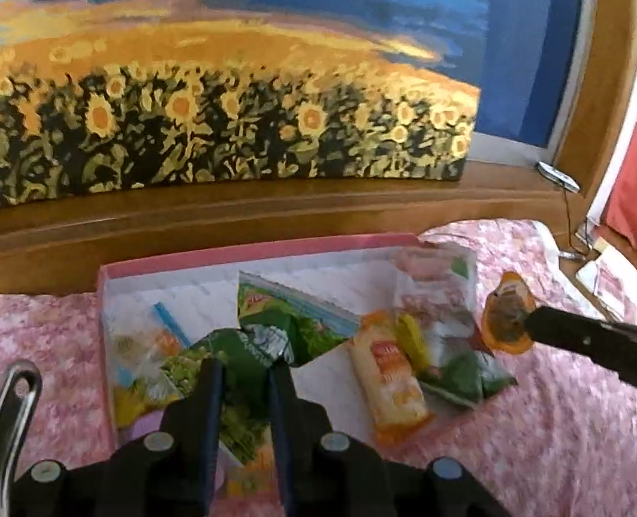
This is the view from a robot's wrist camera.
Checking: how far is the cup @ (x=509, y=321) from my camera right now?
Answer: 7.4 in.
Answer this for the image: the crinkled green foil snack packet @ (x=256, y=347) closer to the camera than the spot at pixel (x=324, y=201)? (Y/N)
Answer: Y.
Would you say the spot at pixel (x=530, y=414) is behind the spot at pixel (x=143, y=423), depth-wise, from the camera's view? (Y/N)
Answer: Y.
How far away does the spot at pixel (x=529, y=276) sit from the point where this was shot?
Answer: 16.8 in.
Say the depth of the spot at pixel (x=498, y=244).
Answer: 16.9 in.
